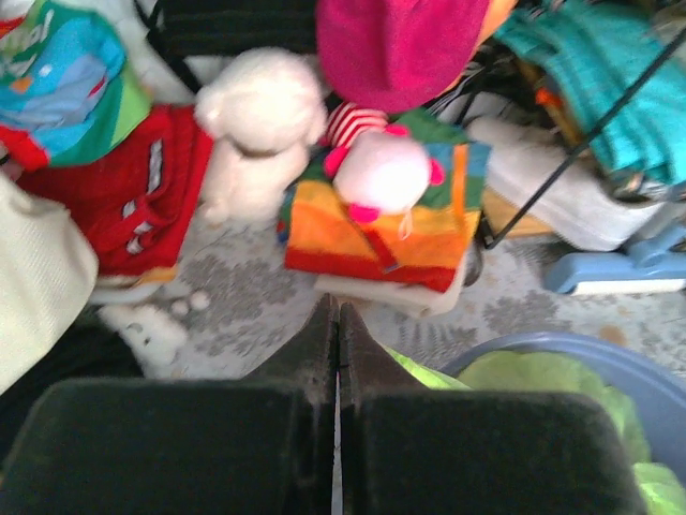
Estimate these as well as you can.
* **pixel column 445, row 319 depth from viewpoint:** 0.556 meters.
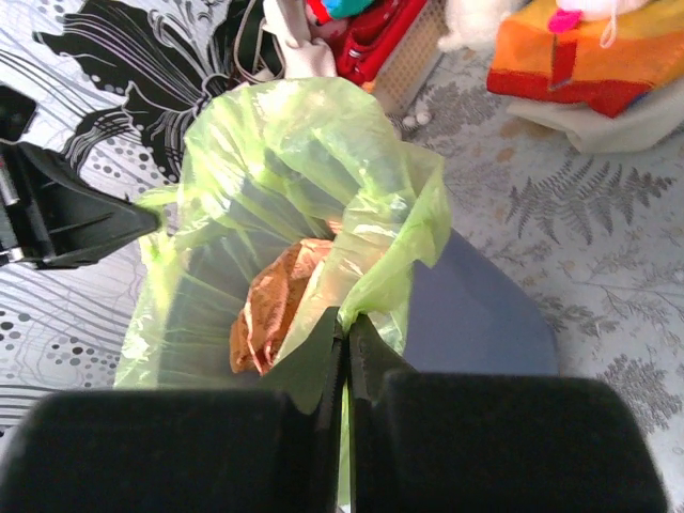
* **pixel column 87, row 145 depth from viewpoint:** 0.704 meters.
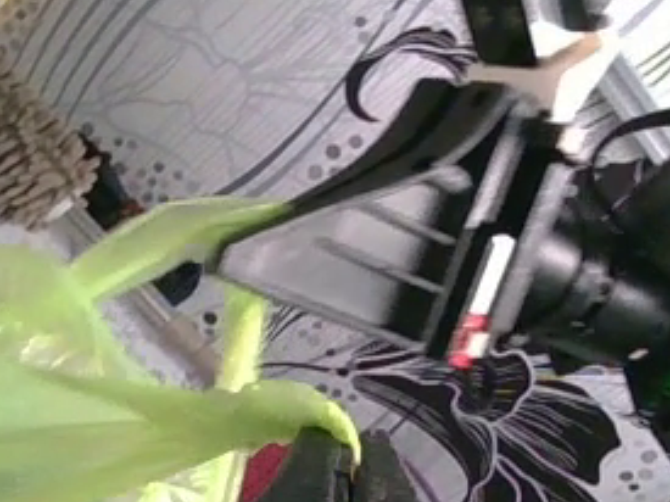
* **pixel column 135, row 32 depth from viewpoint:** 0.921 meters.
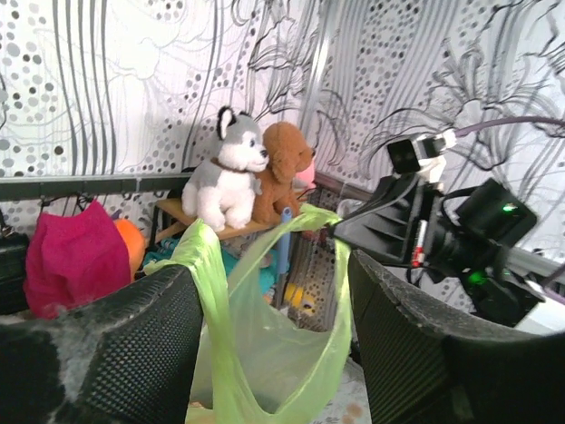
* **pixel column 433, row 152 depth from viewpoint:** 0.328 meters.
